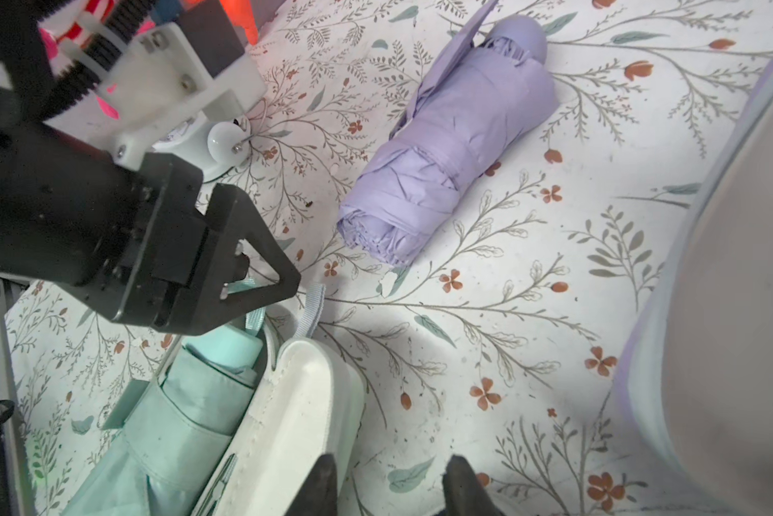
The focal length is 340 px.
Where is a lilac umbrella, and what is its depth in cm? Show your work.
Pixel: (484, 96)
Edge pixels: (347, 244), (543, 31)
Span in pixels = √((543 - 347)² + (244 - 31)²) = 289 px
True span ≈ 17.2 cm
Depth = focal length · true span / span in pixels = 340 · 17.2 / 289 = 20.2 cm
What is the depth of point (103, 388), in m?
0.281
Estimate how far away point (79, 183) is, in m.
0.120
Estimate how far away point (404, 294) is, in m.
0.212
